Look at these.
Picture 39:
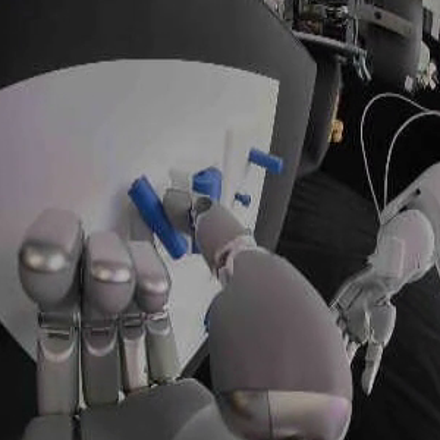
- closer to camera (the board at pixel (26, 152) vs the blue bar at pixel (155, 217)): board
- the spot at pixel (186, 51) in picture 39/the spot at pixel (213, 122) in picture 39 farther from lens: spot at pixel (213, 122) in picture 39
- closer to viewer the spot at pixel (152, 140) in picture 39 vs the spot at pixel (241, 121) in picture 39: spot at pixel (152, 140) in picture 39
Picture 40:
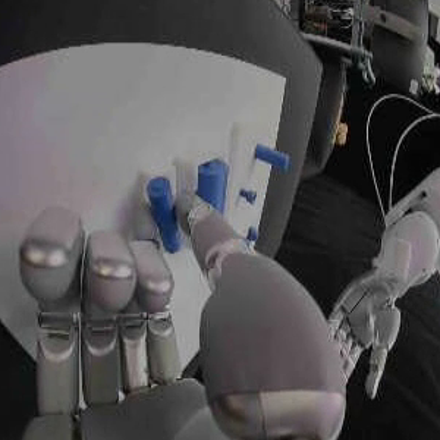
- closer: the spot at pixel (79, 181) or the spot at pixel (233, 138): spot at pixel (79, 181)
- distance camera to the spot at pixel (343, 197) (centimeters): 248.2
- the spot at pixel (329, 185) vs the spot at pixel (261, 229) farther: spot at pixel (329, 185)
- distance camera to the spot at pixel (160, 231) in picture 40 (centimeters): 14.4
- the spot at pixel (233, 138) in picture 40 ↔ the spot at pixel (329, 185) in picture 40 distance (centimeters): 288.5
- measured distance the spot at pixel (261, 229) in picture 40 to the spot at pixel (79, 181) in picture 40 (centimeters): 41.1
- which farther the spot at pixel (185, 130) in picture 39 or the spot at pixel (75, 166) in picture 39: spot at pixel (185, 130) in picture 39
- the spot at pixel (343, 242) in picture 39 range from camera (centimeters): 172.3
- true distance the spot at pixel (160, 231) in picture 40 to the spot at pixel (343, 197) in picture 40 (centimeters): 292.9
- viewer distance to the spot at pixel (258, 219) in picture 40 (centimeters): 39.1
